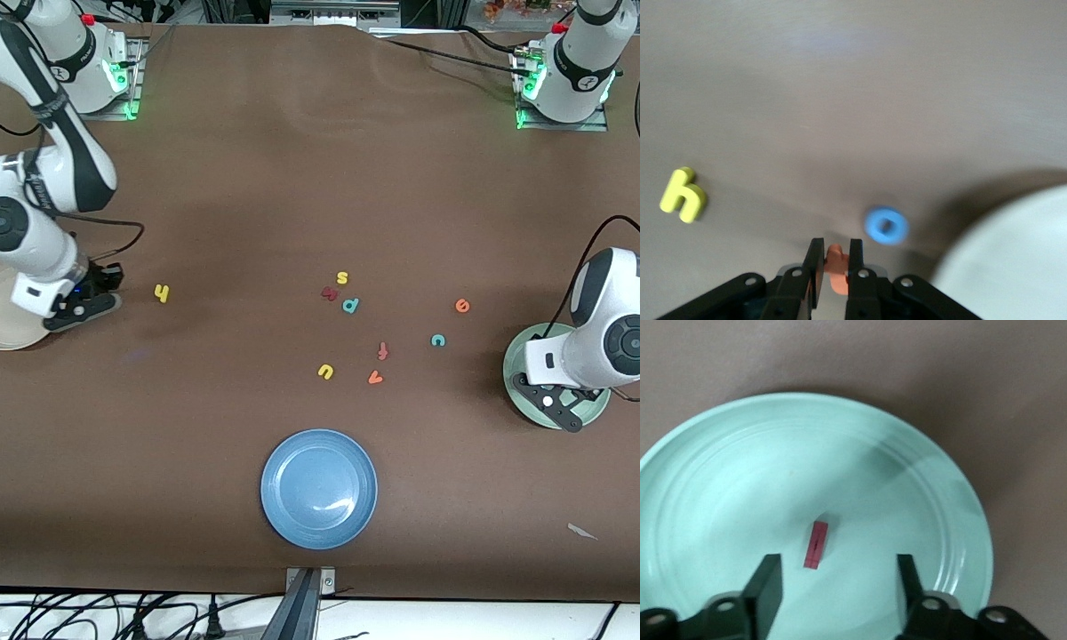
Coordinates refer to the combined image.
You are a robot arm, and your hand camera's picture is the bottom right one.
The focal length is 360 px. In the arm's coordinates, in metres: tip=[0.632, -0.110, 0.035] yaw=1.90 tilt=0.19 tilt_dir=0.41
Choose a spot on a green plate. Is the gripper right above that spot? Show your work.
Green plate: pixel (683, 488)
Spot straight below the gripper: (840, 532)
Error right in the picture ≈ -0.080 m
Error up in the picture ≈ 0.031 m
Picture right, in the arm's axes = (cos(yaw), sin(yaw)) = (cos(1.90), sin(1.90)) = (-0.323, 0.946)
Picture up, in the arm's axes = (-sin(yaw), cos(yaw)) = (-0.946, -0.323)
Move = error right × picture right + error up × picture up = -0.080 × (-0.323, 0.946) + 0.031 × (-0.946, -0.323) = (-0.003, -0.086) m
Target = tip + move = (0.632, -0.110) + (-0.003, -0.086) = (0.629, -0.196) m
Length of the move = √((-0.003)² + (-0.086)²) = 0.086 m
Lined up (within 0.02 m)? 0.086 ≥ 0.02, so no
